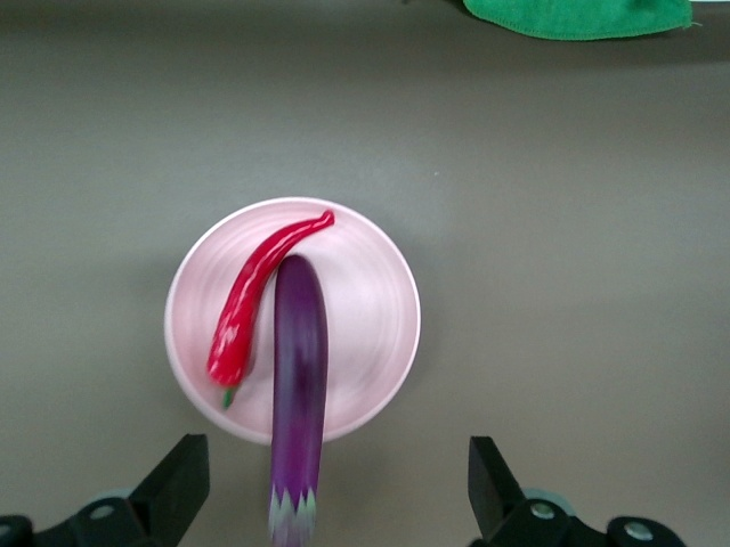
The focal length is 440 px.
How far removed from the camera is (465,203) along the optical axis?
0.391m

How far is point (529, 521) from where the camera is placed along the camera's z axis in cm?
10.0

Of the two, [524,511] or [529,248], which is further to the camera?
[529,248]

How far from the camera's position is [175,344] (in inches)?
13.23

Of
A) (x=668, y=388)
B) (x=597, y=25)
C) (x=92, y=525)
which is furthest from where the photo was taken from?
(x=668, y=388)

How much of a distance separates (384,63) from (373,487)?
0.372m

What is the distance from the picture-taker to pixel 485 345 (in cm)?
40.8

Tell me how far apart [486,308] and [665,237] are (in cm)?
19.6

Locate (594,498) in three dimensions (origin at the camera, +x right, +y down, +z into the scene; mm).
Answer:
(227, 221, 439)

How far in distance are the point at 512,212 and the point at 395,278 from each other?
127 millimetres

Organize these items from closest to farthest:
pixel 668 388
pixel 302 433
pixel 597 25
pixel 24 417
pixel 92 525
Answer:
pixel 92 525 < pixel 302 433 < pixel 24 417 < pixel 597 25 < pixel 668 388

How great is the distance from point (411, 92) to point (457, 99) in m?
0.042

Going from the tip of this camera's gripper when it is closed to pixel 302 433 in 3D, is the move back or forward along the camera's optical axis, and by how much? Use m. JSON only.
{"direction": "forward", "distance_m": 0.159}

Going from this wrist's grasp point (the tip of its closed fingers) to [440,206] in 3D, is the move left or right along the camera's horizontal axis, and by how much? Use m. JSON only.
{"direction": "right", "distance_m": 0.074}

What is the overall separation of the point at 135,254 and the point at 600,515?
0.500 meters

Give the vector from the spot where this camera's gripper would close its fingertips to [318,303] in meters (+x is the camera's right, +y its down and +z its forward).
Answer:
(-0.028, -0.043, 0.174)

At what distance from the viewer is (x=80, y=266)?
0.342 meters

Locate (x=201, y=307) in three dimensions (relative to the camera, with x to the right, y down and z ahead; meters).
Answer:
(-0.134, 0.023, 0.353)

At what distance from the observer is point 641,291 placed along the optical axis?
430mm

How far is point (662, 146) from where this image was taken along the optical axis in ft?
1.365

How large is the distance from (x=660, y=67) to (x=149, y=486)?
506 millimetres

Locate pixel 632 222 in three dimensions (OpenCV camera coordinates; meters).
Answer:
(0.253, -0.053, 0.420)

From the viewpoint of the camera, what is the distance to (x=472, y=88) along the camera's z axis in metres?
0.382

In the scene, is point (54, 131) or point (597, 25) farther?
point (597, 25)

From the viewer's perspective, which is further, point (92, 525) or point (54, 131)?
point (54, 131)

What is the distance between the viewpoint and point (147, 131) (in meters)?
0.344

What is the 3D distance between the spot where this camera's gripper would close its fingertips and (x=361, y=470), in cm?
25.8
